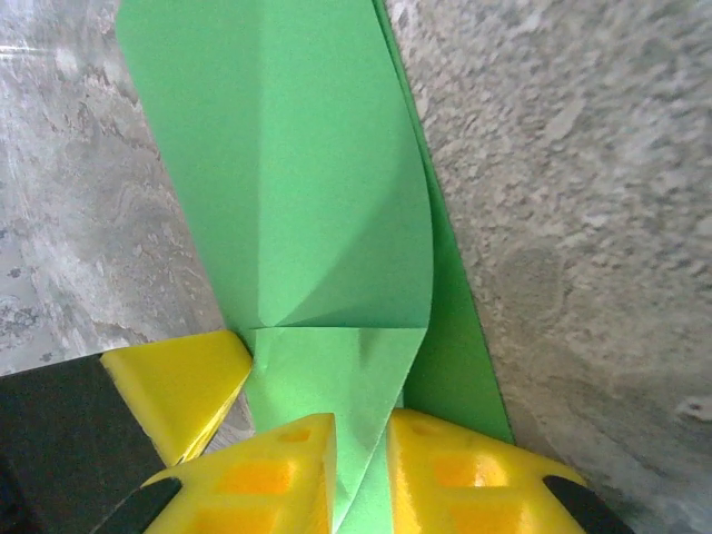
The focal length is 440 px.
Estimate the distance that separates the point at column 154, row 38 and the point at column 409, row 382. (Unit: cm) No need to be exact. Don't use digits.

twelve centimetres

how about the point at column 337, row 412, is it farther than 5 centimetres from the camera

yep

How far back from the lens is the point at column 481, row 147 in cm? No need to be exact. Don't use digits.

six centimetres

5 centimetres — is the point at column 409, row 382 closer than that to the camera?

nope

